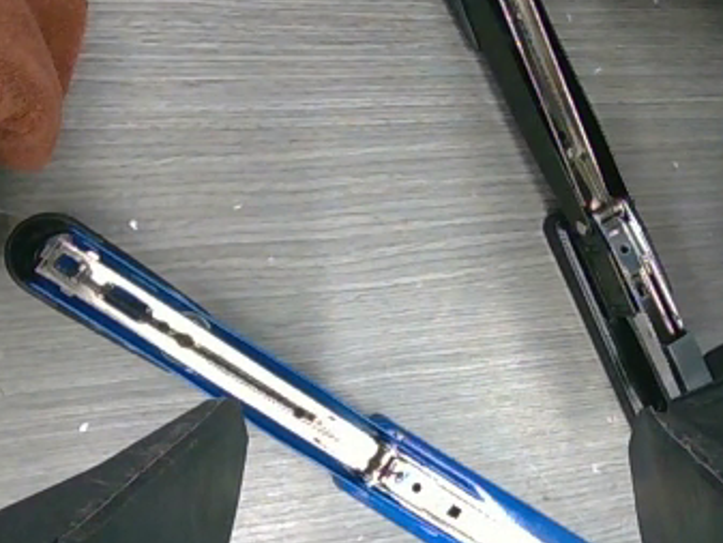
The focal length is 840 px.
**For this photo, is point 192,456 or point 200,254 closer to the camera?**
Point 192,456.

**What is the distance between the camera and point 305,243?**
32.1 cm.

**Could you check if point 638,299 is closer to the camera than 40 cm? Write 1 for yes and 0 for no.**
1

**Distance from camera to point 264,189: does it exceed 10 cm? Write 1 for yes and 0 for no.**
1

**Range to point 80,348?**
30.2 cm.

**What depth would a depth sensor at the camera report for point 209,250?**
31.3 cm.

